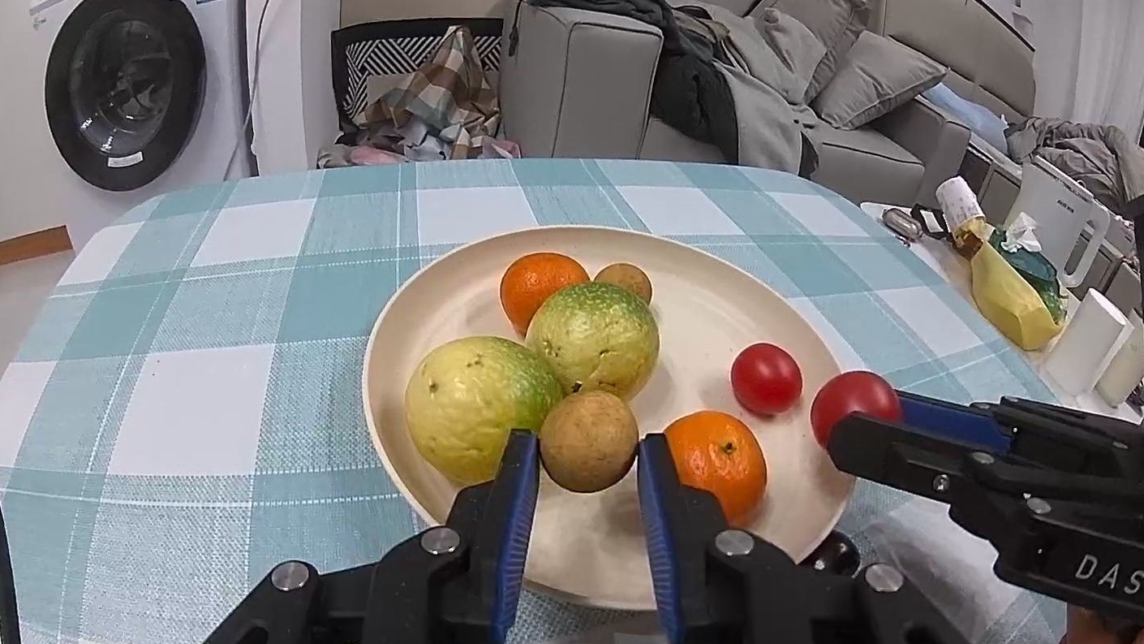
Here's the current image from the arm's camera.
Operator: Give your best guess for how wide the round brown fruit near <590, 432> is.
Robot: 23 mm.
Operator: So which is further, the cream round plate near <585, 542> or the round brown fruit near <590, 432>?
Robot: The cream round plate.
